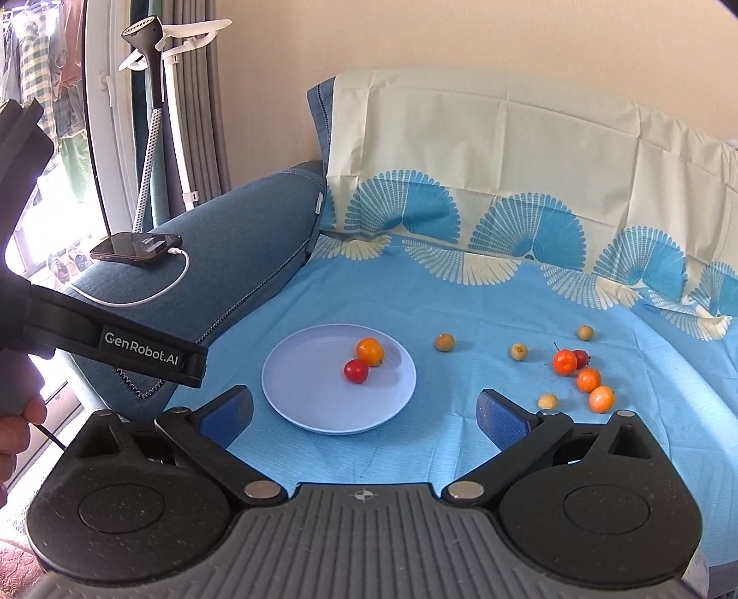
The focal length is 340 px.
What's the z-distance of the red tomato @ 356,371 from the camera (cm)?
About 43.2 cm.
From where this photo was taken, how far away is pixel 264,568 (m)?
About 0.037 m.
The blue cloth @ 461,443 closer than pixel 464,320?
Yes.
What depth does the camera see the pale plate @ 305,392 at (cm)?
About 41.7 cm.
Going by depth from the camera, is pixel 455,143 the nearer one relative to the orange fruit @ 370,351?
No.
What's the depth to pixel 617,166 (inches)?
About 21.3 in.
